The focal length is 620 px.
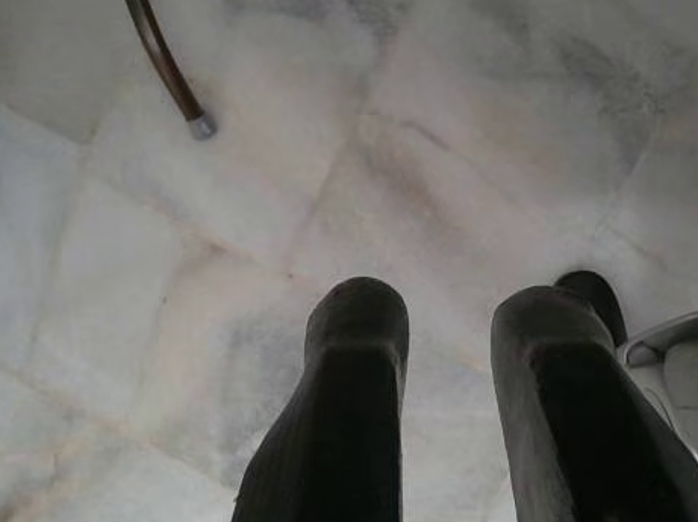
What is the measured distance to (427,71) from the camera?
0.627 metres

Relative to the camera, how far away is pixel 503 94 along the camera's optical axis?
61.0 centimetres

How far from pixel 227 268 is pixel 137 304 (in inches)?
4.64

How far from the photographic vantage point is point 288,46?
66.1cm

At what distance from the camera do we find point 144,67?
0.702m

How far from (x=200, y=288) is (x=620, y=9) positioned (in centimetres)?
51.8

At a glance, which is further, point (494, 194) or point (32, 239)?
point (32, 239)

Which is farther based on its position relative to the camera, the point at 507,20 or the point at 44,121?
the point at 44,121

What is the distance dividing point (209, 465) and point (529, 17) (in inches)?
23.06

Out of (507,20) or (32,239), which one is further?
(32,239)

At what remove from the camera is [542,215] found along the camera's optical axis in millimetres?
602

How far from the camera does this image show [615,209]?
58.6 cm

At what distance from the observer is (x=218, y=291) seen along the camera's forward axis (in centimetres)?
69.0

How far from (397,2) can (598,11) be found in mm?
200

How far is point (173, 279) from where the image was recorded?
70.3cm

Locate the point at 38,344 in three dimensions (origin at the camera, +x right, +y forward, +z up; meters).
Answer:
(-0.360, 0.748, -0.098)

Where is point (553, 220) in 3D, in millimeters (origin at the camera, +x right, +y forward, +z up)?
(203, 600, 40)

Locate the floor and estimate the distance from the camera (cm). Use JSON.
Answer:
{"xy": [146, 300], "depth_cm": 71.3}
